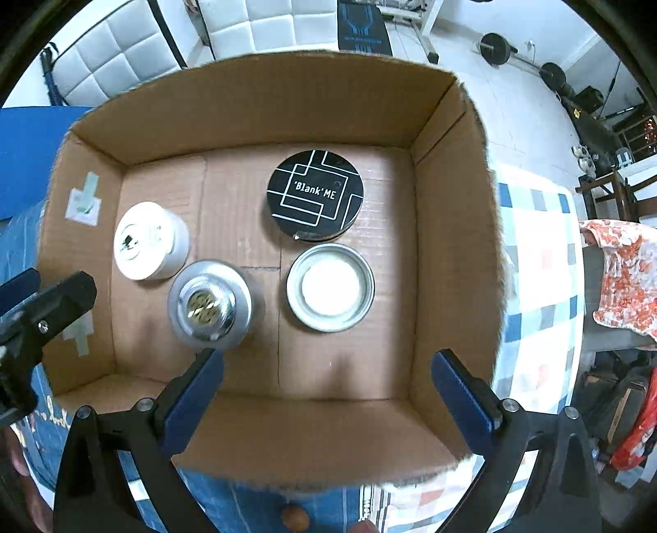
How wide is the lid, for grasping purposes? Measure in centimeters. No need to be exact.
6 cm
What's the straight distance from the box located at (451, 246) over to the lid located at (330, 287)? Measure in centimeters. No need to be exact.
9 cm
